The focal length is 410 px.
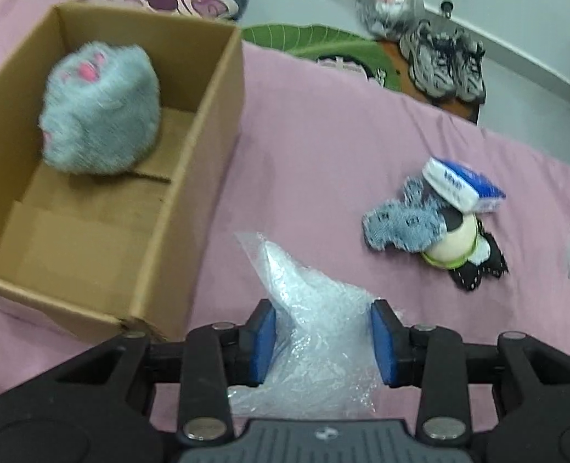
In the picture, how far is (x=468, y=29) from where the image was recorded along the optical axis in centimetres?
109.6

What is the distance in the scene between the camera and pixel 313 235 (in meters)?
0.290

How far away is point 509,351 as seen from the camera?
0.272 ft

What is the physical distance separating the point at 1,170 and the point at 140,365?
0.734ft

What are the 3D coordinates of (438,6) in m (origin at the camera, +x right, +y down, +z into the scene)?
(0.468, -0.706, 1.077)

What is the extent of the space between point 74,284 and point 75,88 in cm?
12.4

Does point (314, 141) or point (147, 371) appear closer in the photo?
point (147, 371)

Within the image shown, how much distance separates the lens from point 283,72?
1.142 ft

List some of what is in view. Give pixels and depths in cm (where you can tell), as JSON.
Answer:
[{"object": "frayed blue denim toy", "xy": [400, 222], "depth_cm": 27.9}, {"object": "blue-and-white tissue pack", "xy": [464, 185], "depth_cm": 27.1}, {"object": "crumpled clear plastic bag", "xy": [312, 329]}, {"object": "open brown cardboard box", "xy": [198, 197]}, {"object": "black spotted cloth", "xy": [467, 276], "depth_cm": 29.2}, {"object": "pink bed sheet", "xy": [329, 131], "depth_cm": 33.0}]

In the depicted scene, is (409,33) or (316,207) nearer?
(316,207)

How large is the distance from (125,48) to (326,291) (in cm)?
21.7

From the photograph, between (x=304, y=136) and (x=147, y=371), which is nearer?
(x=147, y=371)

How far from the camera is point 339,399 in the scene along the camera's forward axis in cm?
13.9

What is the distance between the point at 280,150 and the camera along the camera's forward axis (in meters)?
0.314

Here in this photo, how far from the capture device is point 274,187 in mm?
300

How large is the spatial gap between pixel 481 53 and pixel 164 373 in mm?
1159

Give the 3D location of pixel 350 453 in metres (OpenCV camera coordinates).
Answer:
(0.009, 0.034, 0.056)

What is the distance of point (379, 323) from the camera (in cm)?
12.3
